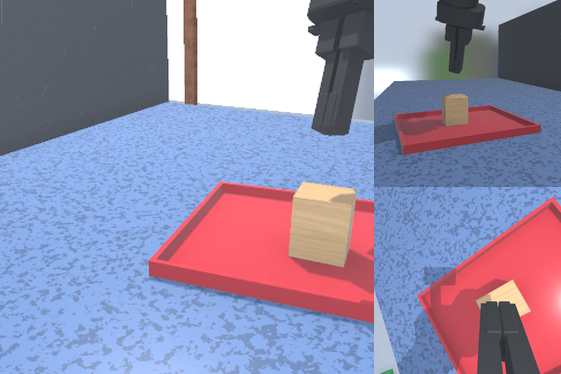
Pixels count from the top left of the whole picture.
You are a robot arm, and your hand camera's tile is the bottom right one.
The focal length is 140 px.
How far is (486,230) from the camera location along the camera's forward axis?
0.255m

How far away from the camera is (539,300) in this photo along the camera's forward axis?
21.3 cm

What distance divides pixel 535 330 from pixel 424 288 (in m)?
0.213

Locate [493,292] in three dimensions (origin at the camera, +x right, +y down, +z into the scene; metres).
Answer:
(0.033, 0.015, 0.174)

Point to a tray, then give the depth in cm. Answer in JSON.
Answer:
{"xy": [554, 292], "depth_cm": 20.6}

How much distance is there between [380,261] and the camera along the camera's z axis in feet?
1.102

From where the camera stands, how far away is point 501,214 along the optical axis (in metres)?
0.248

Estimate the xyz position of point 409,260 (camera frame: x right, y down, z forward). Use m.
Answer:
(-0.115, -0.039, 0.309)

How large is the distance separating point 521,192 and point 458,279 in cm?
18.5

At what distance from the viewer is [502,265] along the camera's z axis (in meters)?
0.238

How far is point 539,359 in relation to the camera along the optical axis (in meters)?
0.208

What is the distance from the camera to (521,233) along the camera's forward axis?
23.1 centimetres

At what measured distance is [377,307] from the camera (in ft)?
4.984

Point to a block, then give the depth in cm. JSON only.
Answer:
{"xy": [506, 295], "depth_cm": 16.8}
